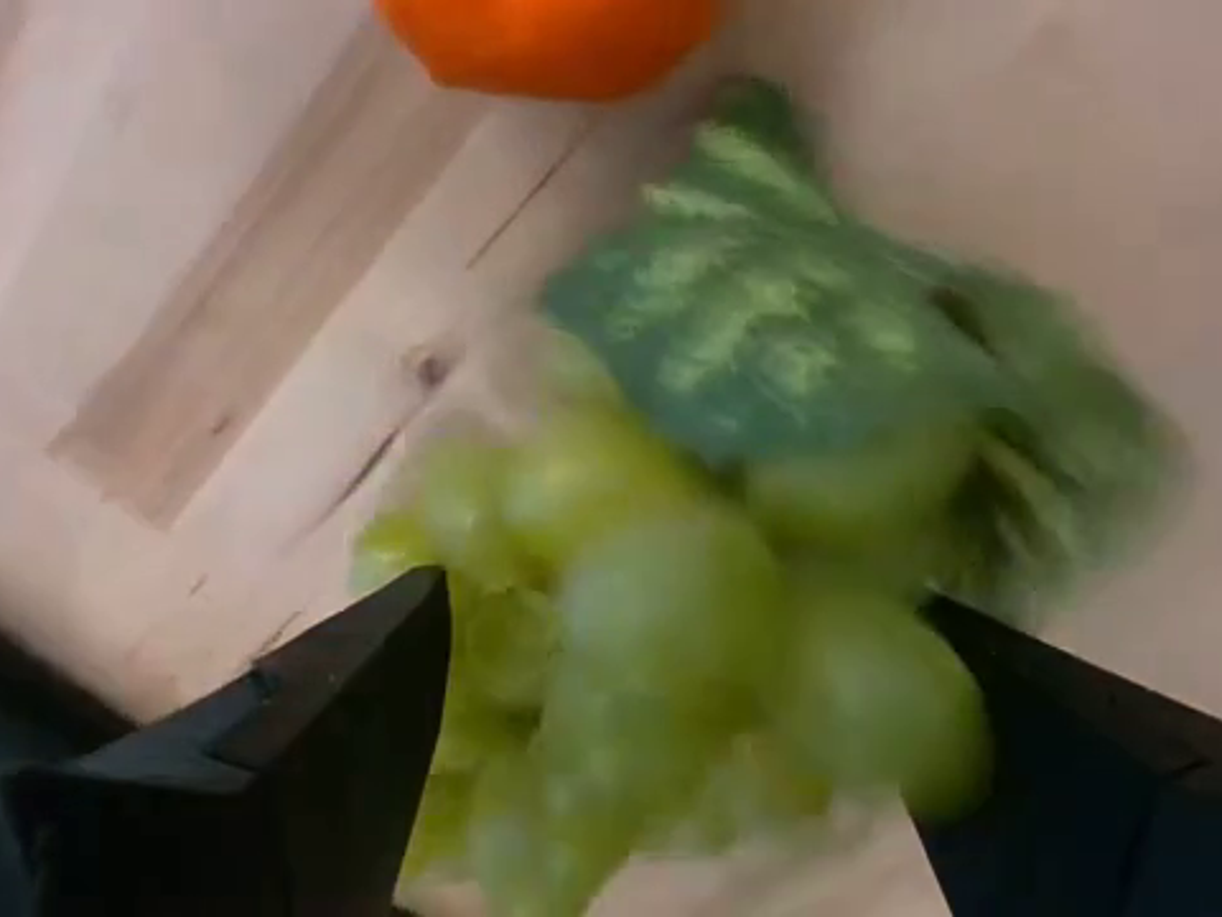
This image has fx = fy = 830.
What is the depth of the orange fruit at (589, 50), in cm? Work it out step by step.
Actual size ≈ 3.0 cm
Opposite edges: (411, 50), (691, 50)
Apparent size = 691 − 411 = 280 px
Depth = focal length × actual size ÷ apparent size = 830 × 3.0 ÷ 280 = 8.9 cm
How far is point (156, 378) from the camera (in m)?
0.141
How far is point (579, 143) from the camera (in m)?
0.112
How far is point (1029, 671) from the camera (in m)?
0.075
